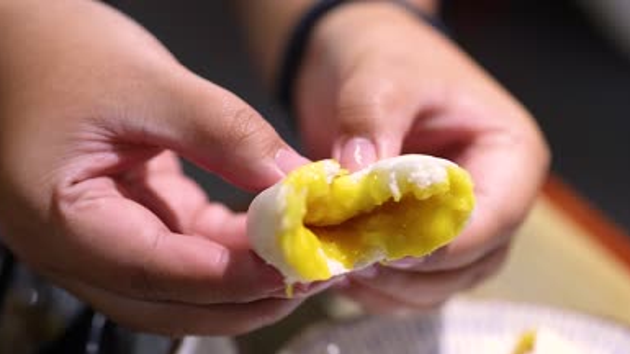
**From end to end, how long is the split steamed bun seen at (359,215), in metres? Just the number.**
0.060

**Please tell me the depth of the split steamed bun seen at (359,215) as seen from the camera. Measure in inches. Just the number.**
13.5

